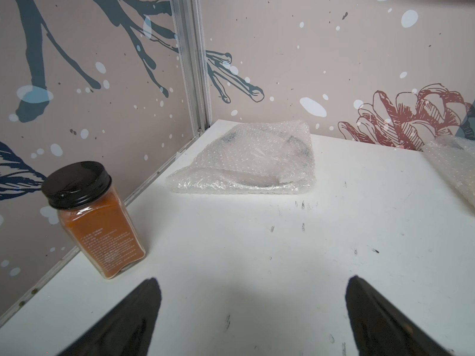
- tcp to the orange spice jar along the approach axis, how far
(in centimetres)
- 7 centimetres
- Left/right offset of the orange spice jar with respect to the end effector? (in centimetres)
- Left: 13 centimetres
